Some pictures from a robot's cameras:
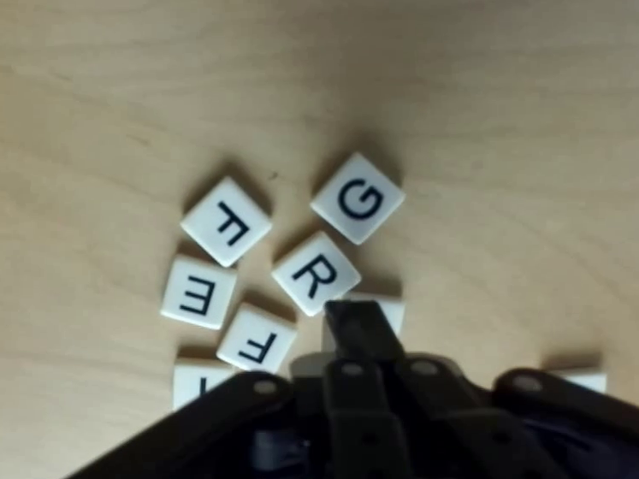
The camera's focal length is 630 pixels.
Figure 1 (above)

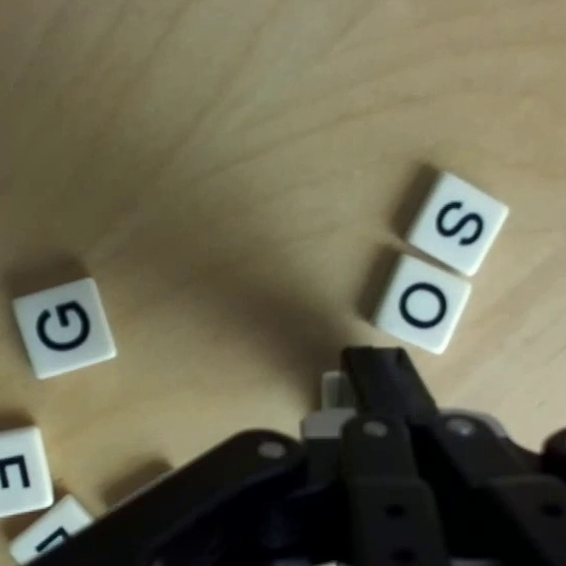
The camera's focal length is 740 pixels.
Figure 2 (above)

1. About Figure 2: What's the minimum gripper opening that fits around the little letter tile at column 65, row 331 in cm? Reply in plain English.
roughly 1.9 cm
